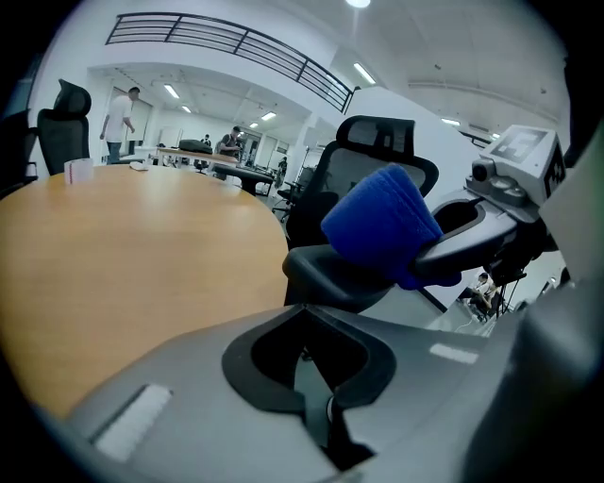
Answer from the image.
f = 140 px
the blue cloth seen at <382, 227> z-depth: 10 centimetres
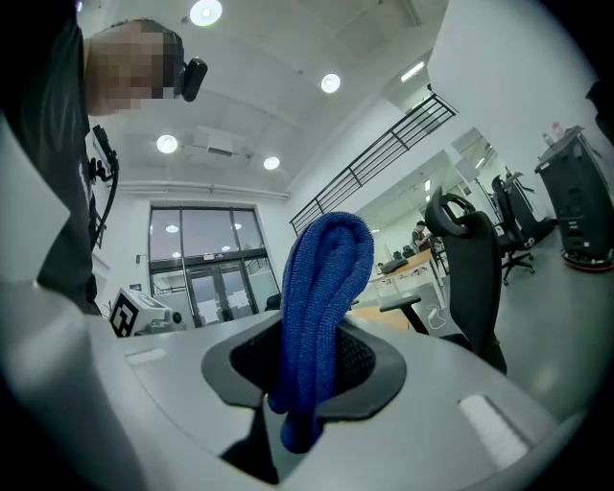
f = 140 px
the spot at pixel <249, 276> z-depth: 430 centimetres
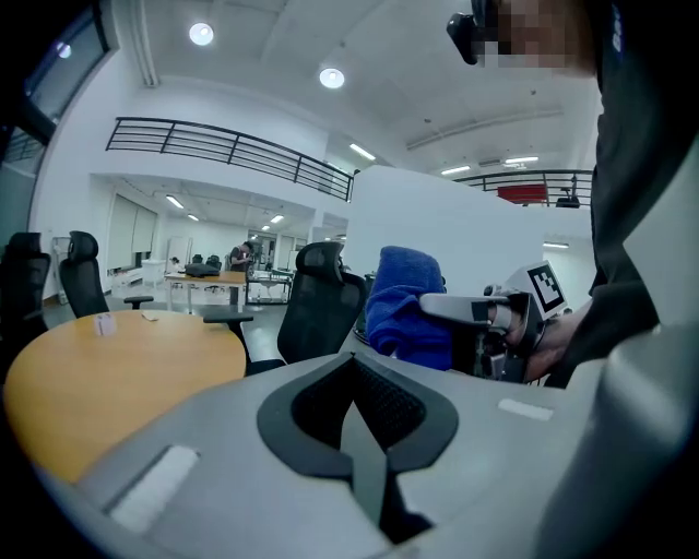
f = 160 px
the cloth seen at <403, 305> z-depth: 17 centimetres
